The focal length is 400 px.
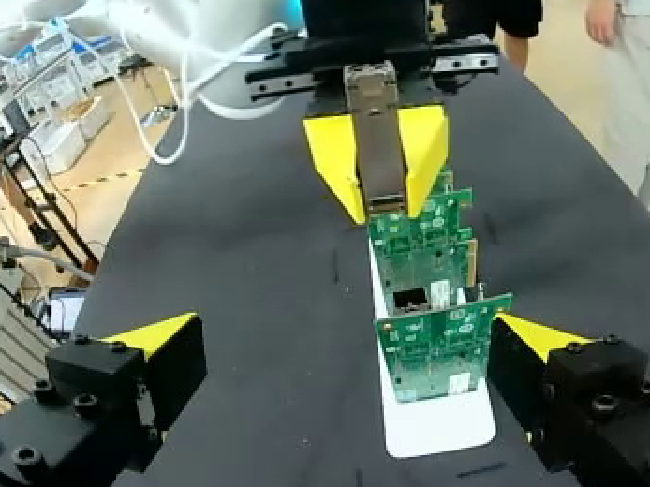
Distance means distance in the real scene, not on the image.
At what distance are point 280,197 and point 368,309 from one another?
0.210 metres

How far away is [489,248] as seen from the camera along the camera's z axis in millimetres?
361

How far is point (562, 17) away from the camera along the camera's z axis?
2.477 meters

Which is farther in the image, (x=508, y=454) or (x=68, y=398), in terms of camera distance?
(x=508, y=454)

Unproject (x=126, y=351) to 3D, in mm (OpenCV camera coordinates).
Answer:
(-43, 25, 77)

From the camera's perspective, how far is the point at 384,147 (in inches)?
4.46

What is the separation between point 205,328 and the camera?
1.261ft

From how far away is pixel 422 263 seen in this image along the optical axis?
0.257 m

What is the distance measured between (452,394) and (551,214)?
0.755 ft

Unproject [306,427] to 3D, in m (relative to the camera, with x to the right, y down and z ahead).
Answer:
(-0.017, 0.147, 0.290)

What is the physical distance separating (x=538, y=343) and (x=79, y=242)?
1.806m

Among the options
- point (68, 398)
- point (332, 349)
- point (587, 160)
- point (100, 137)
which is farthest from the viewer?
point (100, 137)

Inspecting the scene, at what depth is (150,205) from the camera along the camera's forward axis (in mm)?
566

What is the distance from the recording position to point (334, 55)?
184 mm

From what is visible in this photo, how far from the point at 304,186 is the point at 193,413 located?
304 millimetres

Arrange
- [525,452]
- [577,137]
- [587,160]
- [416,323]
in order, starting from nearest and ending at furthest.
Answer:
[416,323], [525,452], [587,160], [577,137]

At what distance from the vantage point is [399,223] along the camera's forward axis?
232 millimetres

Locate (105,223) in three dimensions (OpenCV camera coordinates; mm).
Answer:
(-1168, -65, 1881)

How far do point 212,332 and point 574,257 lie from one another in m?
0.356

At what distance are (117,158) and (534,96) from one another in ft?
8.487

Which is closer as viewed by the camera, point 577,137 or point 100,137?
point 577,137

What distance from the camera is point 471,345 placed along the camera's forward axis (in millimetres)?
193

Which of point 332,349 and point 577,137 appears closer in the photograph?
point 332,349
